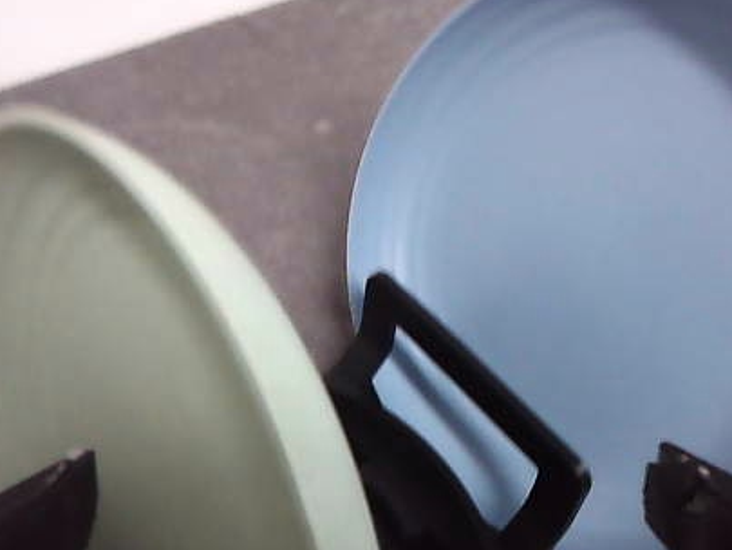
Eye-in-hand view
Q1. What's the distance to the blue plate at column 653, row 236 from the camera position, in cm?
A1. 27.1

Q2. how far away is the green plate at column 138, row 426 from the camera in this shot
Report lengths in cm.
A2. 19.0

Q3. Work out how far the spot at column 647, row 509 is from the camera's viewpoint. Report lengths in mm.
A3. 109

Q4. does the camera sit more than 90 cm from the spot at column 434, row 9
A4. Nope

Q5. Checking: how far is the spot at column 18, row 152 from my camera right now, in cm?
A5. 20.1

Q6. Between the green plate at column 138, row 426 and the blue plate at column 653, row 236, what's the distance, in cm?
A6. 17.5

